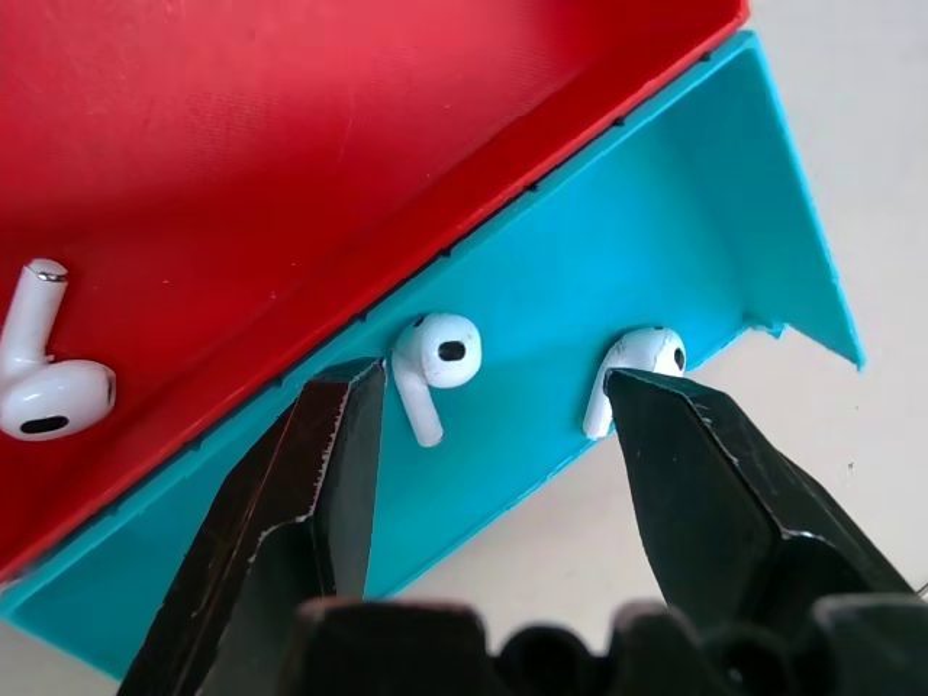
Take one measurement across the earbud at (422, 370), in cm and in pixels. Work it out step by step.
Physical size ~ 1.4 cm
Opposite edges: (393, 355), (453, 387)
Size in pixels = sqrt((453 - 393)**2 + (387 - 355)**2) = 68 px
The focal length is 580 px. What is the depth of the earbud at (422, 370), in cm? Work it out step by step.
Distance from the camera = focal length * physical size / size in pixels = 580 * 1.4 / 68 = 11.9 cm
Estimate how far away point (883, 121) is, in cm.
13.2
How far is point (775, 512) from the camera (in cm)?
6.3
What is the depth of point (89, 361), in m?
0.104
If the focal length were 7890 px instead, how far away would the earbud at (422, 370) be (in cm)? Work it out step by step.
Distance from the camera = focal length * physical size / size in pixels = 7890 * 1.4 / 68 = 162.4 cm
